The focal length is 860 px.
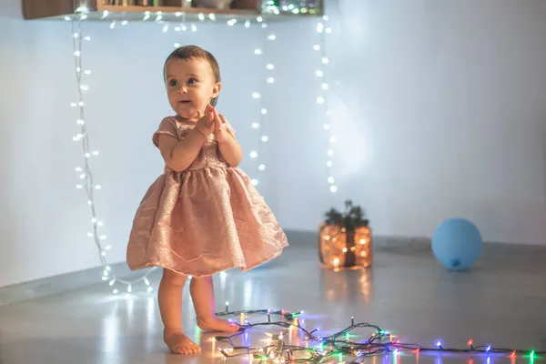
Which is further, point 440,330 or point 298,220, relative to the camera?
point 298,220

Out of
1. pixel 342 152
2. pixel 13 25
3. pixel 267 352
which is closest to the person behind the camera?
pixel 267 352

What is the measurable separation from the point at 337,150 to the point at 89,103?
1.41 metres

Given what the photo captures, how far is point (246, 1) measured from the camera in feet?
11.9

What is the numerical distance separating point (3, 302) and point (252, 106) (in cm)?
170

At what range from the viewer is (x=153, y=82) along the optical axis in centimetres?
368

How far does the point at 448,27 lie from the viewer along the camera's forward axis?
155 inches

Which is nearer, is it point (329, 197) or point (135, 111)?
point (135, 111)

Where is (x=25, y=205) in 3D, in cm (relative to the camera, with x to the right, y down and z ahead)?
(-90, 8, 316)

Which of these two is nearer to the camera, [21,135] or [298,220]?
[21,135]

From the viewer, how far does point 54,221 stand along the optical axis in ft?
10.8

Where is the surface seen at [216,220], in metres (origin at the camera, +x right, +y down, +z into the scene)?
(-0.16, 0.11, 2.42)

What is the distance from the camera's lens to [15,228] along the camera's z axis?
10.3 feet

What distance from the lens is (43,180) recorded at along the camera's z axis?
3.22 m

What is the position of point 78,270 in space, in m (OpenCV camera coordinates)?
(-0.76, 0.35, 3.38)

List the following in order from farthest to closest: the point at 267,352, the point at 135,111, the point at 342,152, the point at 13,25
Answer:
the point at 342,152
the point at 135,111
the point at 13,25
the point at 267,352

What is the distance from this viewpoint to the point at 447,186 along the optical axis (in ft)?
13.1

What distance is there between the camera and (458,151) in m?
3.96

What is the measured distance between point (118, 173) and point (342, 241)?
1008mm

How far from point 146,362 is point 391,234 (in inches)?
81.2

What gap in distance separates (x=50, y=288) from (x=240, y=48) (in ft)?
5.12

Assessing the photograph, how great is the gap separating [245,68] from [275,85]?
261 mm

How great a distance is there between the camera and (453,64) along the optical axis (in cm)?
393
